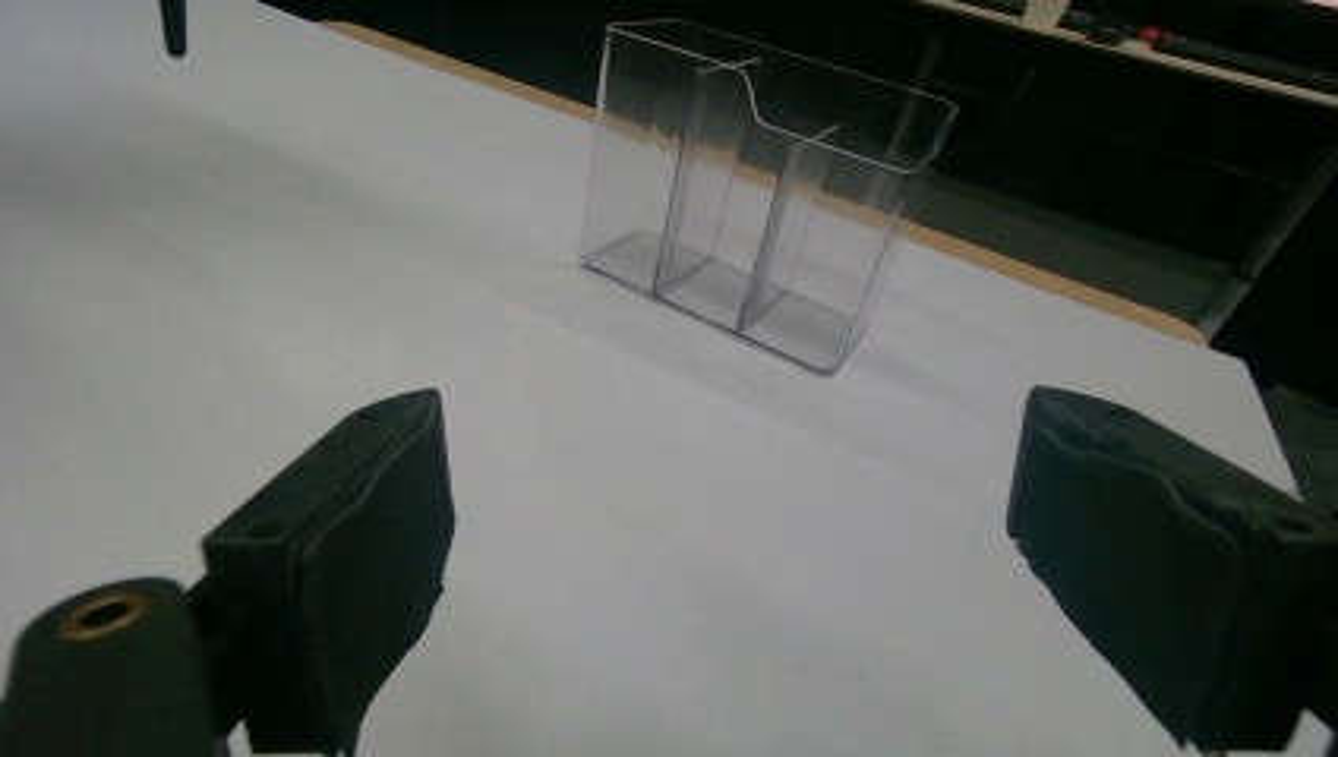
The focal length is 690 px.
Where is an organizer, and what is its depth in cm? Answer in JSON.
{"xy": [765, 149], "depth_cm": 24.6}
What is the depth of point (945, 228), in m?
1.680
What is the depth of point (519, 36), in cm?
163.9
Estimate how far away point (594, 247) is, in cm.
30.9
